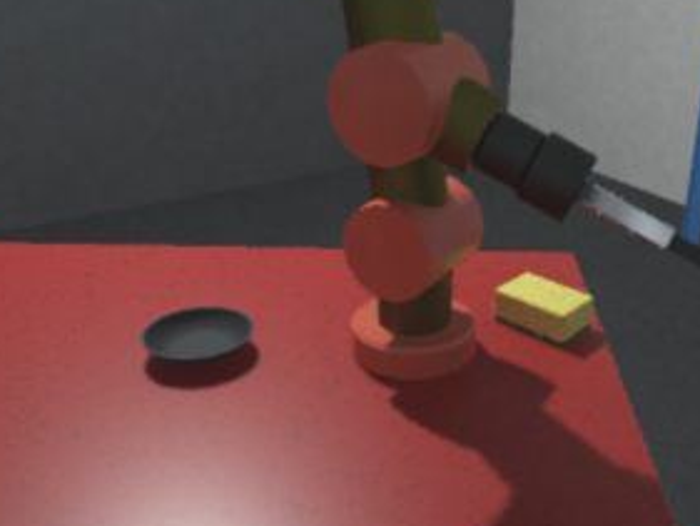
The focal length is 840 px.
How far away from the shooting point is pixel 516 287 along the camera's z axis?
88.3 centimetres

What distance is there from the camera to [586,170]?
63.0 cm

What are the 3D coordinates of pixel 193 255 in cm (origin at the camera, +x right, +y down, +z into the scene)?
(-18.2, -1.1, 107.4)

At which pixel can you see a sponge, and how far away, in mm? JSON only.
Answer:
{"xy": [544, 310], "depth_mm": 841}

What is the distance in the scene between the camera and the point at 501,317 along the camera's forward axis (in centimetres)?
88.9

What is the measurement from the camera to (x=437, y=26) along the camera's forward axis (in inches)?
26.48

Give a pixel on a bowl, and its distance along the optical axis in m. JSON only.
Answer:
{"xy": [198, 335], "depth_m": 0.886}

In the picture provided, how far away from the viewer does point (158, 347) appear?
0.86 meters

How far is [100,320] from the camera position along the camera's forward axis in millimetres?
931

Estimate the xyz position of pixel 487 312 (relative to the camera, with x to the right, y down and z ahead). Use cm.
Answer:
(15.3, 5.4, 91.6)

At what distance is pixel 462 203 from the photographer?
78.9 cm

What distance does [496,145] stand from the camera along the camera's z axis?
0.65 m
